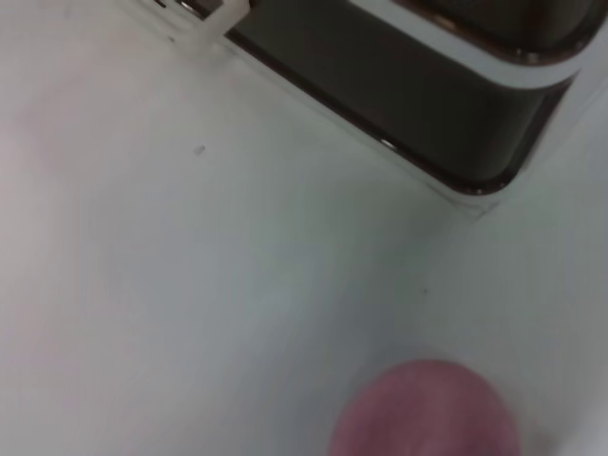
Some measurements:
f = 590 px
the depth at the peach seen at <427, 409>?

0.207 metres.

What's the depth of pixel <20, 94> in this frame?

0.301 metres.

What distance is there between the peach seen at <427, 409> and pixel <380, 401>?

0.016 metres.

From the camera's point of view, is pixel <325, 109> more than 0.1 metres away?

Yes.

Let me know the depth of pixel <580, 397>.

0.208 metres.

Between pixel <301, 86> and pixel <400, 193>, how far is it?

0.062 metres.

